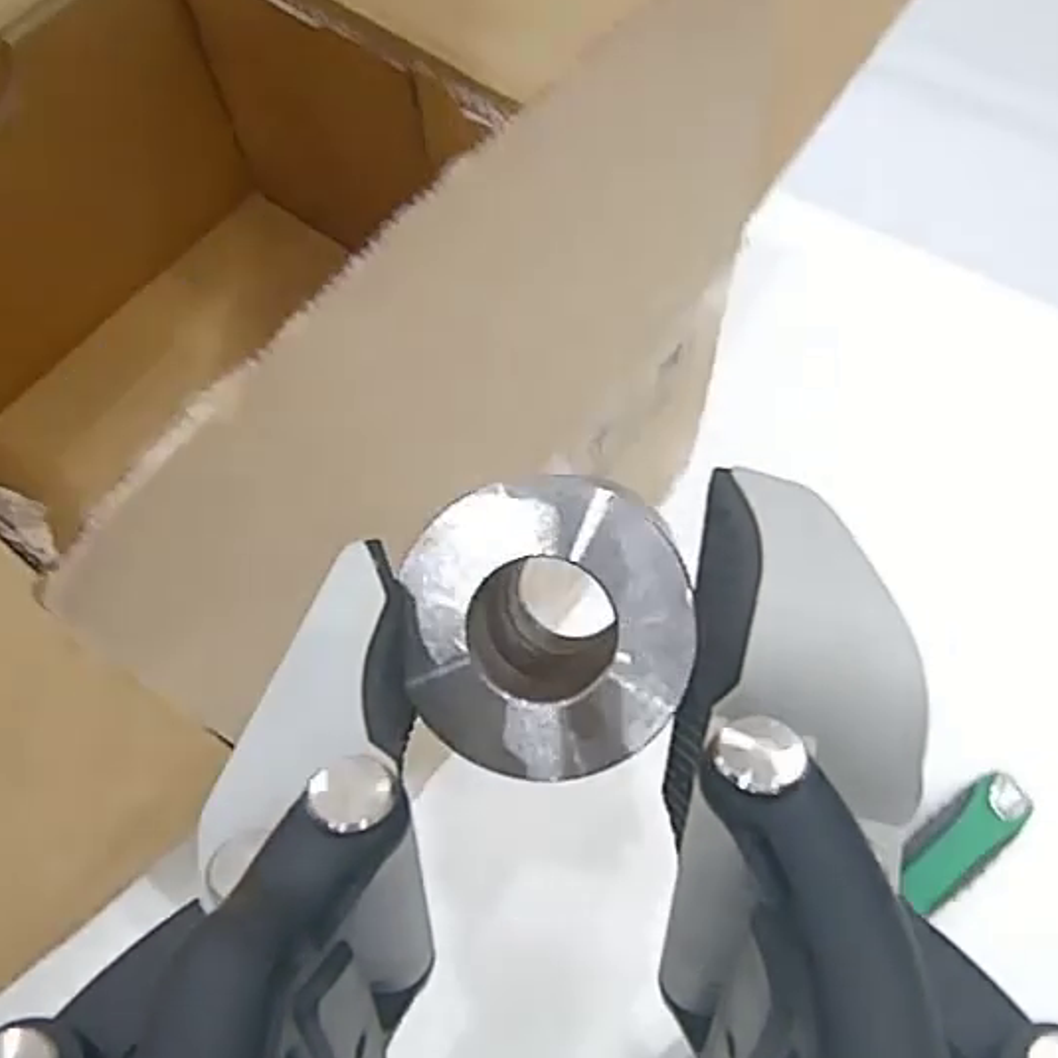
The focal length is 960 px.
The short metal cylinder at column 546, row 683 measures 3.4 centimeters across.
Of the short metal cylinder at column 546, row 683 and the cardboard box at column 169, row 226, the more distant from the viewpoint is the cardboard box.
